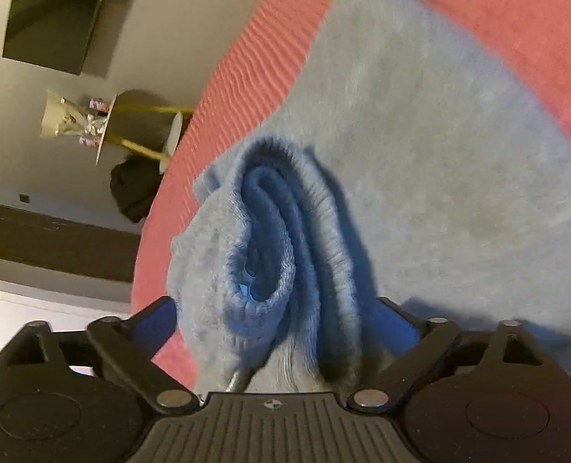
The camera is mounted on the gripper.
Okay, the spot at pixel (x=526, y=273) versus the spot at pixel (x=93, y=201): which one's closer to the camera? The spot at pixel (x=526, y=273).
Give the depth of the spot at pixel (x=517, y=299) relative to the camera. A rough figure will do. ~115 mm.
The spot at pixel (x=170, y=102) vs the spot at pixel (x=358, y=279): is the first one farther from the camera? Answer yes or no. Yes.
